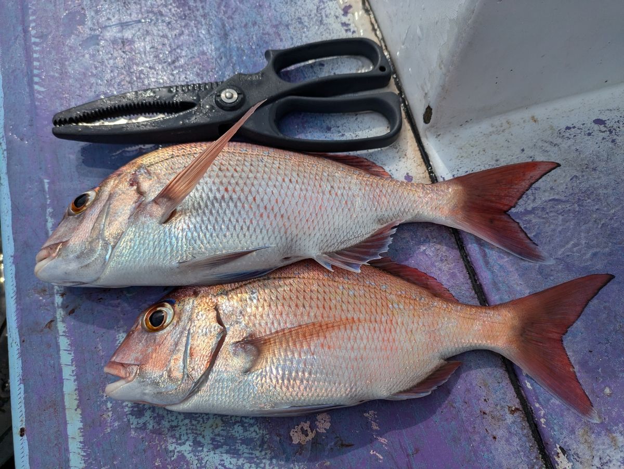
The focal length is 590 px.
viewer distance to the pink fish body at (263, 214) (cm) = 40
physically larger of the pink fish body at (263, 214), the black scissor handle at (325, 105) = pink fish body
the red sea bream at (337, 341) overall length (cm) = 31
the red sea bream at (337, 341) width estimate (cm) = 9
